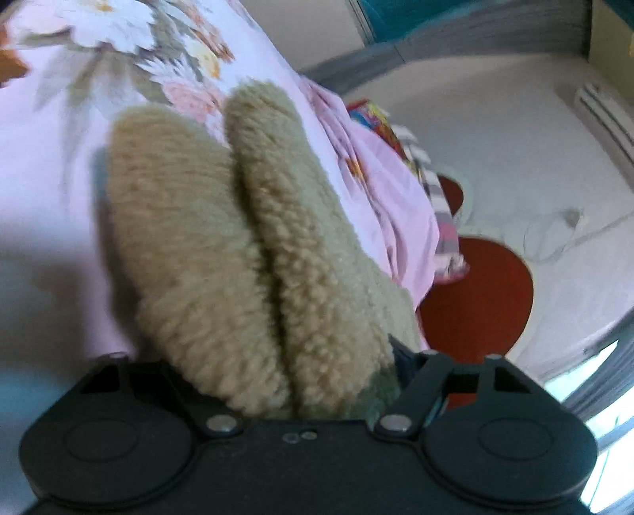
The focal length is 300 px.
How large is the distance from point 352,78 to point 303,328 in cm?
172.8

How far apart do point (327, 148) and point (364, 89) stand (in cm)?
122.2

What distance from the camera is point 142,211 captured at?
0.077 meters

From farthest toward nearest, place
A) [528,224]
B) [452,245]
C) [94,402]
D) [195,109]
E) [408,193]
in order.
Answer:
1. [528,224]
2. [452,245]
3. [408,193]
4. [195,109]
5. [94,402]

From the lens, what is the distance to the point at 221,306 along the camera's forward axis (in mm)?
79

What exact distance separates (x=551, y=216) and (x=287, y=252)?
5.070 feet

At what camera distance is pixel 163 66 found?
154 mm

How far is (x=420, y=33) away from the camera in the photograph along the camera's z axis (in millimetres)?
1168

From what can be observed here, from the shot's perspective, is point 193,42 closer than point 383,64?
Yes

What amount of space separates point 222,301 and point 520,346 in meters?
1.296

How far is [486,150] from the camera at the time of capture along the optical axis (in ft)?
4.363

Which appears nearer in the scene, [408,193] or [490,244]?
[408,193]

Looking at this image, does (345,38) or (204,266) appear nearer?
(204,266)

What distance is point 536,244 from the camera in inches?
42.22

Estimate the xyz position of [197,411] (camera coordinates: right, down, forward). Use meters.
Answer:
(-0.029, 0.035, 0.065)

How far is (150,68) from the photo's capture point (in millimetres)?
140

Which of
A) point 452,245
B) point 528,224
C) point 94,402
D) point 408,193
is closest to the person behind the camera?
point 94,402

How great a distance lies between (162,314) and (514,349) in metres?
1.299

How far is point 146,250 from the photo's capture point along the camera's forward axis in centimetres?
7.6

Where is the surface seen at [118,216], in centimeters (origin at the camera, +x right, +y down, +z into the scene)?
(-5.9, -1.7, 7.6)

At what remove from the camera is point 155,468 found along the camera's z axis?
0.042 m

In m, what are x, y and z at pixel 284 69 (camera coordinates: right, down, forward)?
(-0.065, -0.498, 0.608)

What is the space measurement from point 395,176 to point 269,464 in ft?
2.735
